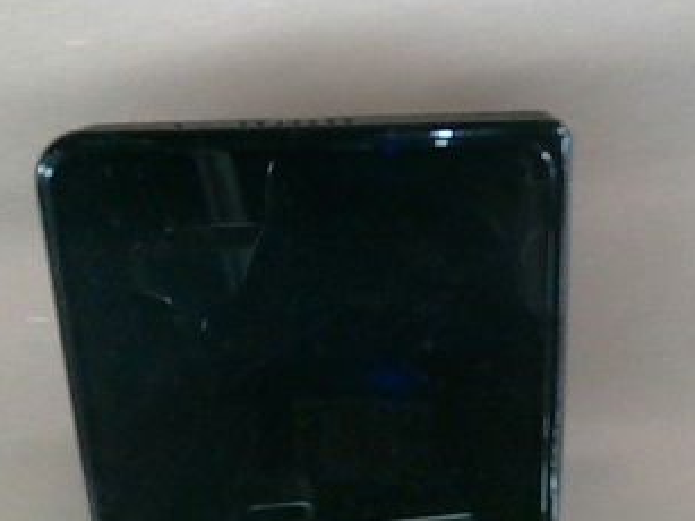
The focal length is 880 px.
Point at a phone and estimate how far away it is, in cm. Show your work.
Pixel: (313, 311)
Opposite edges: (84, 462), (555, 462)
Size in the image = 555 - 84 = 471 px
True size ≈ 6.7 cm
Depth = focal length · true size / size in the image = 880 · 6.7 / 471 = 12.5 cm
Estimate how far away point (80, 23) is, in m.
0.170
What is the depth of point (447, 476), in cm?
12.7
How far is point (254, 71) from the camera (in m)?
0.173
